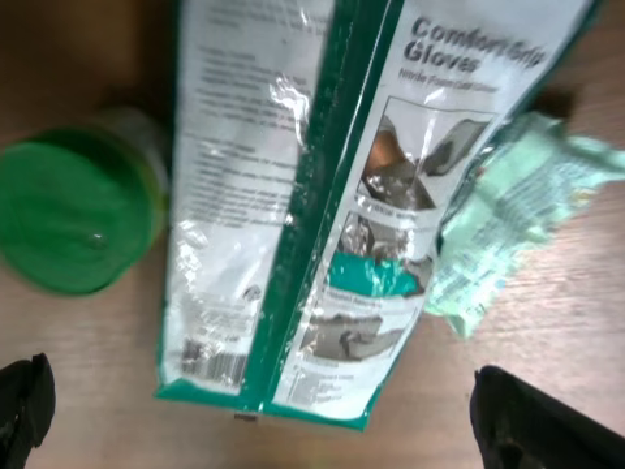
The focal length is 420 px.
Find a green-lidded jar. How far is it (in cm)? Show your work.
Pixel: (74, 186)
Opposite edges: (57, 129), (106, 284)
Size in the image = √((106 - 57)² + (284 - 129)²) = 163 px
Physical size ≈ 6.5 cm
Distance from the camera = focal length × physical size / size in the image = 420 × 6.5 / 163 = 16.7 cm
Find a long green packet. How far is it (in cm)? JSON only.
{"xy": [314, 188], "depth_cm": 17.6}
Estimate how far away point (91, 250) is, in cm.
17.0
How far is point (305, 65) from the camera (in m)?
0.153
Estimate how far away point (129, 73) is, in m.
0.222
